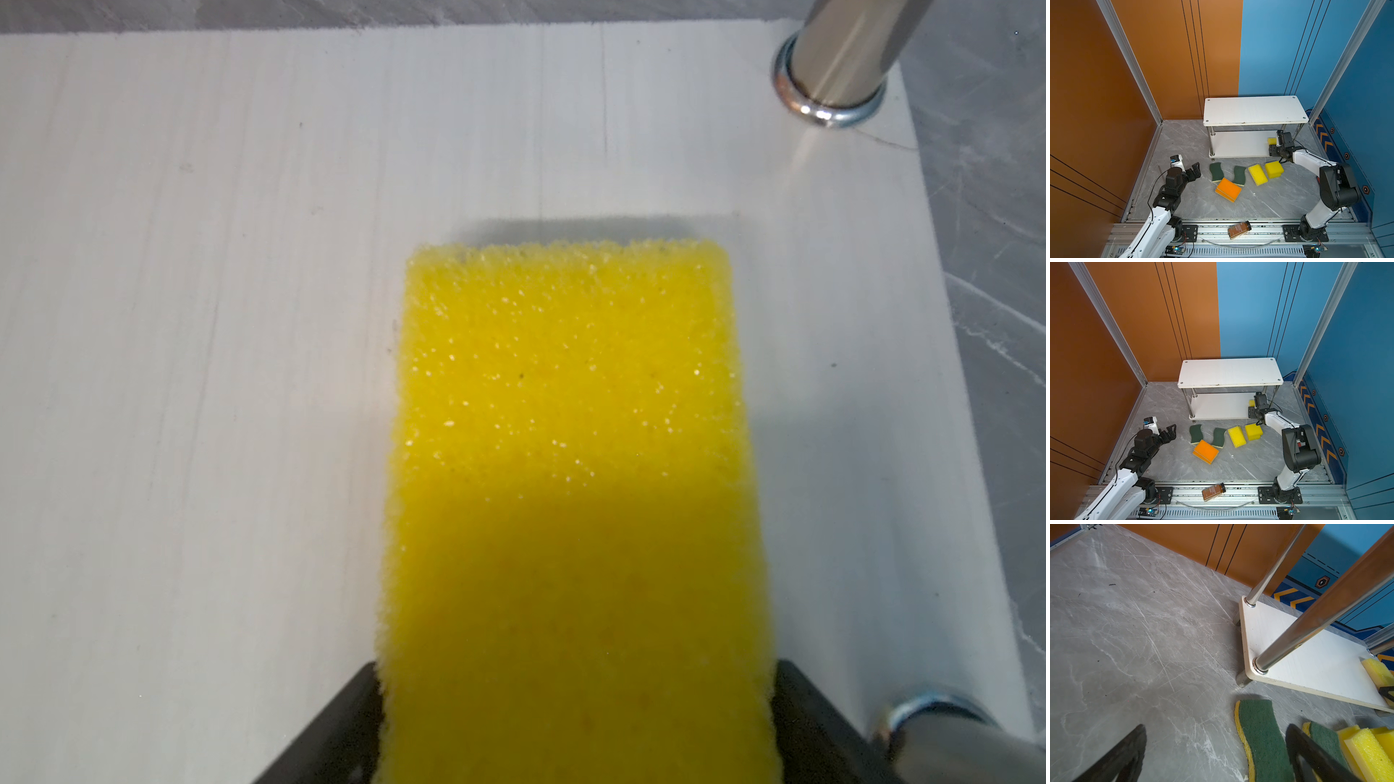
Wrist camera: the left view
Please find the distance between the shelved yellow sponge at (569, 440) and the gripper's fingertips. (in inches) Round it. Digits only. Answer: 2
